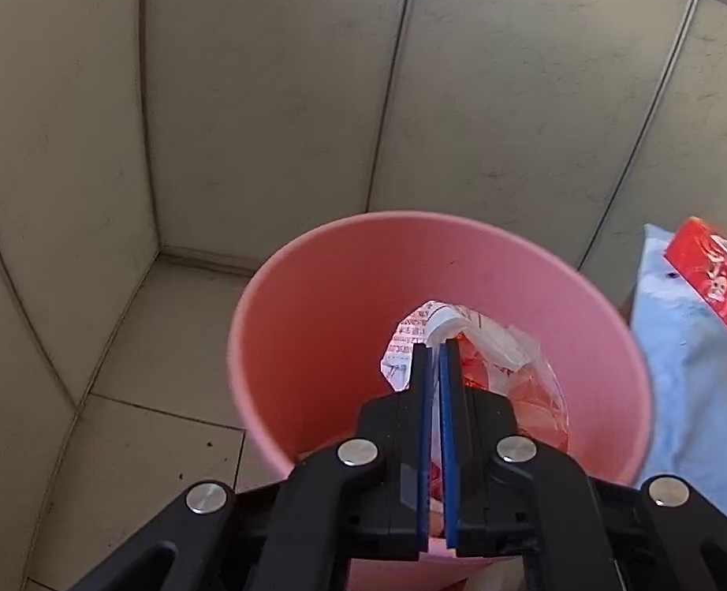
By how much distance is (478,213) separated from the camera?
76.6cm

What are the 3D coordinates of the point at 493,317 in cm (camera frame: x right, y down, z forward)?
(9.4, 1.7, 34.5)

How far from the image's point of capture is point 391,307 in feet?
1.158

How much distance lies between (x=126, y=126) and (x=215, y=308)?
1.160 feet

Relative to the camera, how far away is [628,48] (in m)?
0.542

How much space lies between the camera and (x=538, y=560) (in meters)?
0.060

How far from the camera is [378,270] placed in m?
0.330

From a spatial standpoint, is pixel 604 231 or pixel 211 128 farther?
pixel 604 231

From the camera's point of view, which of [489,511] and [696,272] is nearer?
[489,511]

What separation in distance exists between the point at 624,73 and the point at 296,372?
60.9 centimetres

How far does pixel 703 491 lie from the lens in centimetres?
19.7

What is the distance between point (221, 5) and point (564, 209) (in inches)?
24.41

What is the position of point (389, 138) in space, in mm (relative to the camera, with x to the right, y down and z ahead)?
(35, -228, 686)

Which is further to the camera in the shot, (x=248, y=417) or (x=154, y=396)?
(x=154, y=396)

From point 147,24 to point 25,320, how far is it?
17.18 inches

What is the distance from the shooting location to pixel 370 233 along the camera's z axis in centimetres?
31.2

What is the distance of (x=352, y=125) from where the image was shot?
0.676 m

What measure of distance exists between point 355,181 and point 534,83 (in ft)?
1.018

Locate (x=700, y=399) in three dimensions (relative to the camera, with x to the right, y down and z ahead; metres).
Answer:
(0.197, 0.070, 0.237)

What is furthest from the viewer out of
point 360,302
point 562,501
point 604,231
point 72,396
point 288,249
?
point 604,231

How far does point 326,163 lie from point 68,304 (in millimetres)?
436

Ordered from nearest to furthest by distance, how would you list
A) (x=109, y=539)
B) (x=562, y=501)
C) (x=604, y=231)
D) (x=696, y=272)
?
(x=562, y=501)
(x=696, y=272)
(x=109, y=539)
(x=604, y=231)

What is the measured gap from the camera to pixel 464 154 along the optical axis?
693 mm
